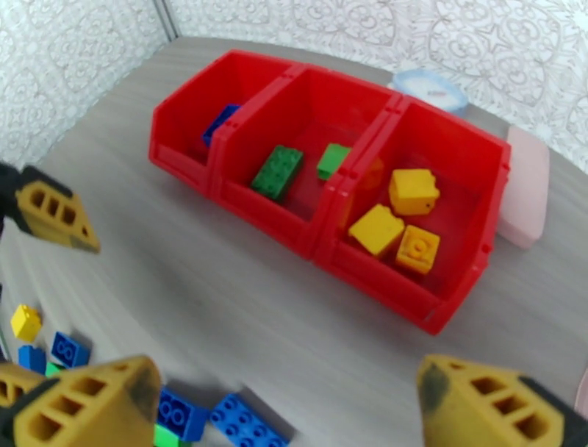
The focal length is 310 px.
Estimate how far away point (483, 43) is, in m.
0.29
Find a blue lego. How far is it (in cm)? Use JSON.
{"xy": [180, 416], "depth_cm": 19.9}
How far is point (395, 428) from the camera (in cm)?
19.6
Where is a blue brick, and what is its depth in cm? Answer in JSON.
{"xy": [70, 353], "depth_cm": 24.3}
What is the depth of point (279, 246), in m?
0.29
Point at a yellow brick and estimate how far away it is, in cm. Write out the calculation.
Pixel: (378, 229)
Opposite edges: (362, 216), (393, 242)
Size in pixels = √((393 − 362)² + (242 − 216)²) = 40 px
True size ≈ 3.4 cm
Distance from the camera = focal length × true size / size in pixels = 310 × 3.4 / 40 = 26.4 cm
